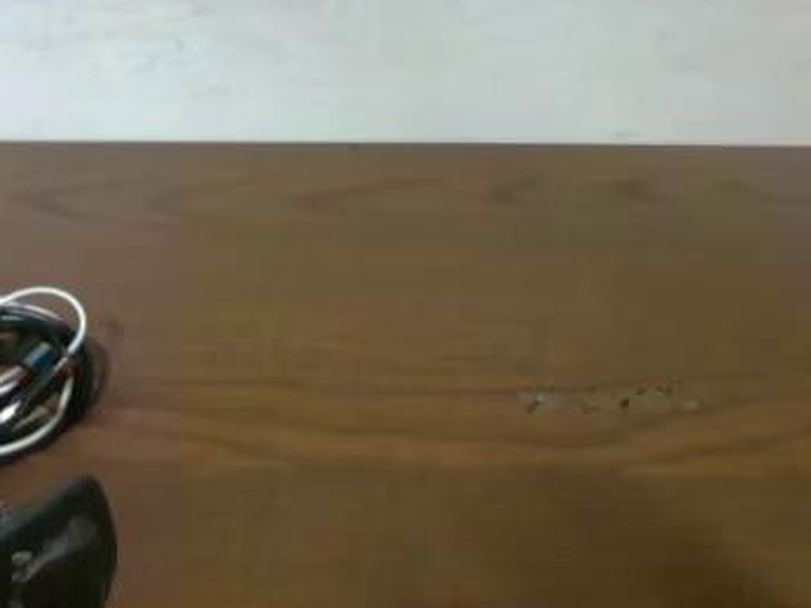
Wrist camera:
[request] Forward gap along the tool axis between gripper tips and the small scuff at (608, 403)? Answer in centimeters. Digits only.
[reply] 23.5
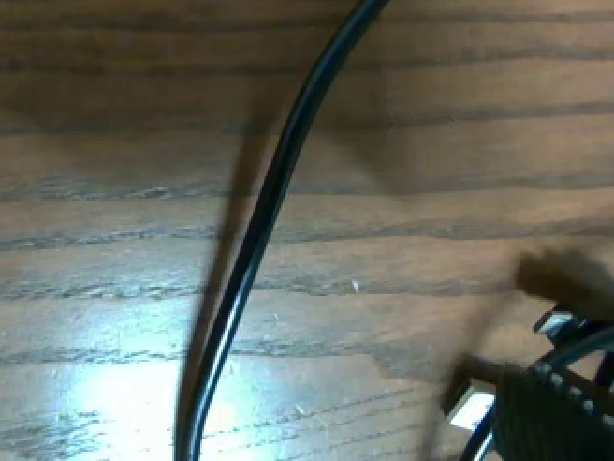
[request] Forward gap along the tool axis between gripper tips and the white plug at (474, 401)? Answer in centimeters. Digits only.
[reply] 3.6
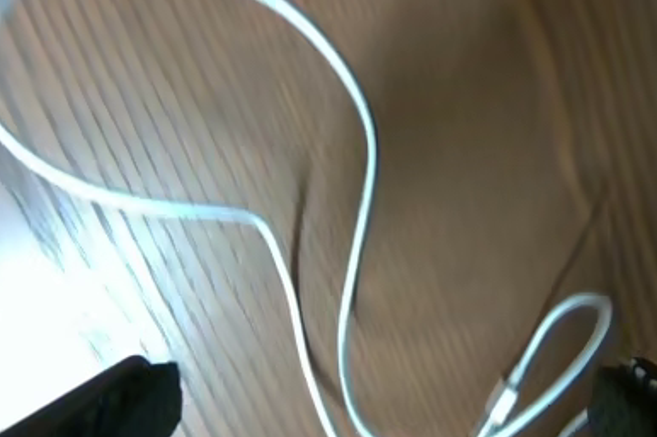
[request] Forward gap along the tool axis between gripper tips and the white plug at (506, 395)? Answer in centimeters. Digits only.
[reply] 10.3
